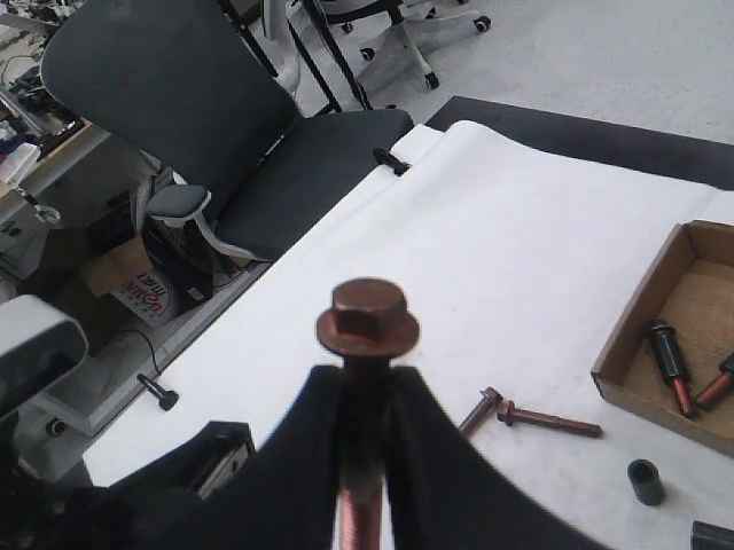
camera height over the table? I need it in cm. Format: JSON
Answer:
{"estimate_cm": 42.1}
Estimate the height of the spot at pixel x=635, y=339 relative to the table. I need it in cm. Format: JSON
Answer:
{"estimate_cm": 1.9}
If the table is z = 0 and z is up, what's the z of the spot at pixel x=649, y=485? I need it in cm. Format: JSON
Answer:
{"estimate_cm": 3.3}
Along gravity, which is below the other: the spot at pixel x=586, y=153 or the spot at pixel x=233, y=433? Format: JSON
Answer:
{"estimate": "spot at pixel x=586, y=153"}
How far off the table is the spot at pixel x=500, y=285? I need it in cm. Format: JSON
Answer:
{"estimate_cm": 0.0}
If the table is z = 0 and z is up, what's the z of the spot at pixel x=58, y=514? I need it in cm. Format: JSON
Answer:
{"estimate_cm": 30.3}
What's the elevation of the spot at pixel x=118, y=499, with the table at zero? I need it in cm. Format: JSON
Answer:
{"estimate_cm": 28.7}
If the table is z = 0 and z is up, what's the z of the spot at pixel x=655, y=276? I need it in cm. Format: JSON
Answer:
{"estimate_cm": 3.8}
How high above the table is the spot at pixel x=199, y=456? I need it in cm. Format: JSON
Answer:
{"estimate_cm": 25.7}
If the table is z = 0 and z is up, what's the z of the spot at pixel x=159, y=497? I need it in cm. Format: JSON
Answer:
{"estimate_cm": 28.5}
